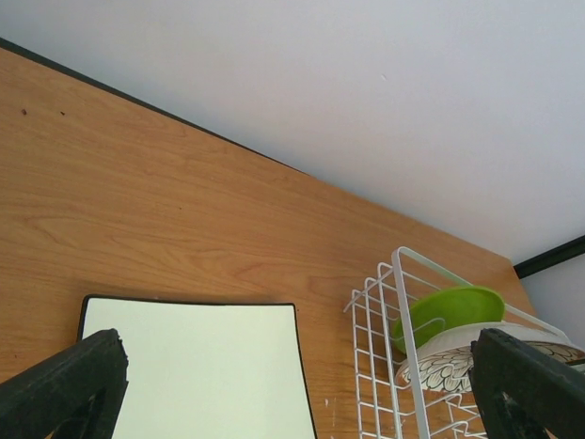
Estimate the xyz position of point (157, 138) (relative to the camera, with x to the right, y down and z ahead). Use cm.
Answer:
(-16.8, -10.1, 45.6)

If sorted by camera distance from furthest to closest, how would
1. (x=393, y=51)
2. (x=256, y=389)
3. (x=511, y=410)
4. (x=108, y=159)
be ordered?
(x=393, y=51) → (x=108, y=159) → (x=256, y=389) → (x=511, y=410)

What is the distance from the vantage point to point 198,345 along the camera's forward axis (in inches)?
13.59

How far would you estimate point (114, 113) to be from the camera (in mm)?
436

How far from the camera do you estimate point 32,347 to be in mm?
275

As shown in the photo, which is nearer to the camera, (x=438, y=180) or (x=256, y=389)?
(x=256, y=389)

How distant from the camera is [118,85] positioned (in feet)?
1.55

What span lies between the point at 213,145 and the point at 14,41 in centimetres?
25.2

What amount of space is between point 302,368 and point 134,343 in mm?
173

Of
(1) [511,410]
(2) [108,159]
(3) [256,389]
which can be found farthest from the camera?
(2) [108,159]

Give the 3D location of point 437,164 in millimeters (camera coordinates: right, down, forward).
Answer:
(250, -94, 631)

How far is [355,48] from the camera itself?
0.45 meters

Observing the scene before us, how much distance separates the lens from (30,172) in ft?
1.12

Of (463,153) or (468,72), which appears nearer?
(468,72)

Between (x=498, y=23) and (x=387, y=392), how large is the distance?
1.542 feet

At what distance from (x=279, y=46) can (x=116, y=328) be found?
356 millimetres

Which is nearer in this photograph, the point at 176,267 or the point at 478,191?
the point at 176,267

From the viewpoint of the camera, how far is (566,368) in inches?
2.71

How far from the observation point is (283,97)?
0.50 metres

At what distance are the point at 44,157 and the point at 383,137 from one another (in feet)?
1.46

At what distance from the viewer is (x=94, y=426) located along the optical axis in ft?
0.27

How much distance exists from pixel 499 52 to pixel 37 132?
0.55 meters

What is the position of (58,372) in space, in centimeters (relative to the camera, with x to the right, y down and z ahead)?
(-4.5, 2.9, 6.9)
